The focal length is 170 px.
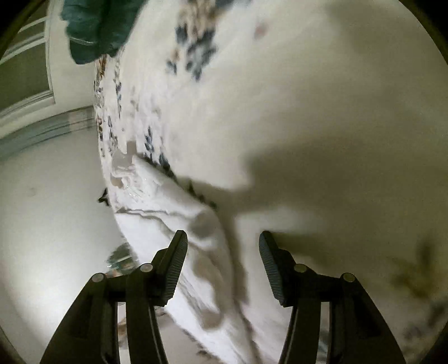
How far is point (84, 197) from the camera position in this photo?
5.379 feet

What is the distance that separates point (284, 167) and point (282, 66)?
0.233ft

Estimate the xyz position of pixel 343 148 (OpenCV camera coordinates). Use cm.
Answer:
(7.1, -2.4, 8.1)

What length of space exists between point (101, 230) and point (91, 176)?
2.311 feet

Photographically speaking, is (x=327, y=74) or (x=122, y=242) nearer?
(x=327, y=74)

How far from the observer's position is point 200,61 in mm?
132

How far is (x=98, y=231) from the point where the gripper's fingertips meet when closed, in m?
2.26

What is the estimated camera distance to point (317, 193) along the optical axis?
10.0 cm

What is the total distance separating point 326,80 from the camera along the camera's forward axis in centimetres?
7.4

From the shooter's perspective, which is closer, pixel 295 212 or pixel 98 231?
pixel 295 212

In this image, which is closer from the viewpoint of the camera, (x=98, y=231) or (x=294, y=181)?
(x=294, y=181)

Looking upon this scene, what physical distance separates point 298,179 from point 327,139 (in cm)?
3.4

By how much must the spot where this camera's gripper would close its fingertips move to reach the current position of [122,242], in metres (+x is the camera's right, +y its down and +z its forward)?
(-1.298, 0.648, 1.764)

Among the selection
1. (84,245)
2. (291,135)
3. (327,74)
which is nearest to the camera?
(327,74)

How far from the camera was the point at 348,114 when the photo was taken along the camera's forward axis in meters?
0.07

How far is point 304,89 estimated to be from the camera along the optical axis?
86 mm

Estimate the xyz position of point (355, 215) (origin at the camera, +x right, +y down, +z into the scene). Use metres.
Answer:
(0.083, 0.016, 0.084)

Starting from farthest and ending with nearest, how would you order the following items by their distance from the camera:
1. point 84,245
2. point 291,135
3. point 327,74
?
1. point 84,245
2. point 291,135
3. point 327,74

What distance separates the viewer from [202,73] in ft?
0.45

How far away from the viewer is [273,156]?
117 mm

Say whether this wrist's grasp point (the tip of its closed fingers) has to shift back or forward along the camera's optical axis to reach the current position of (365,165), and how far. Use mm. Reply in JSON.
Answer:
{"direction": "back", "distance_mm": 56}

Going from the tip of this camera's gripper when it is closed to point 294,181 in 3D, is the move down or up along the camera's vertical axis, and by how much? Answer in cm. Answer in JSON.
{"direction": "up", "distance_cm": 4.2}

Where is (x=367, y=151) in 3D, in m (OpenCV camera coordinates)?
(0.082, -0.021, 0.070)

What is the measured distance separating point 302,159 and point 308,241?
6.0 cm

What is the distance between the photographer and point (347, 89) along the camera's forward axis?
67 millimetres

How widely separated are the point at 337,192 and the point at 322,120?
4.5 centimetres
